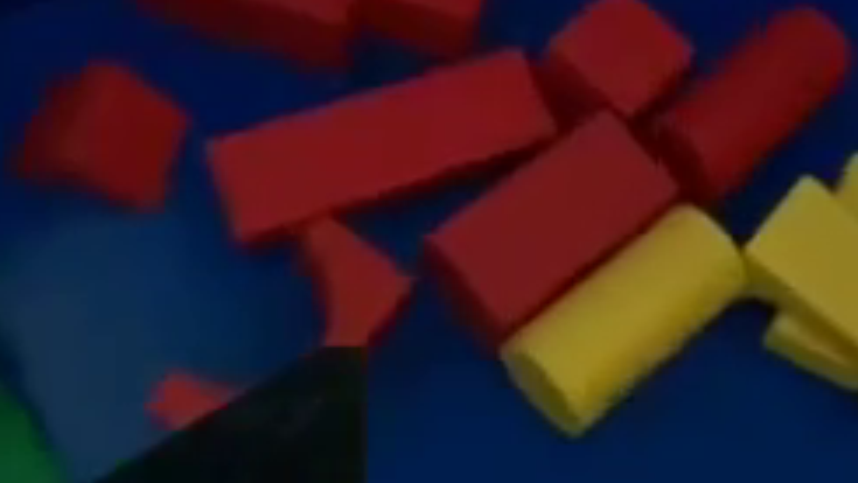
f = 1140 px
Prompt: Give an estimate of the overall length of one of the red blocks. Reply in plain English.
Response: My estimate is 9 centimetres.

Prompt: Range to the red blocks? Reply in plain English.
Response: 30 centimetres, roughly.

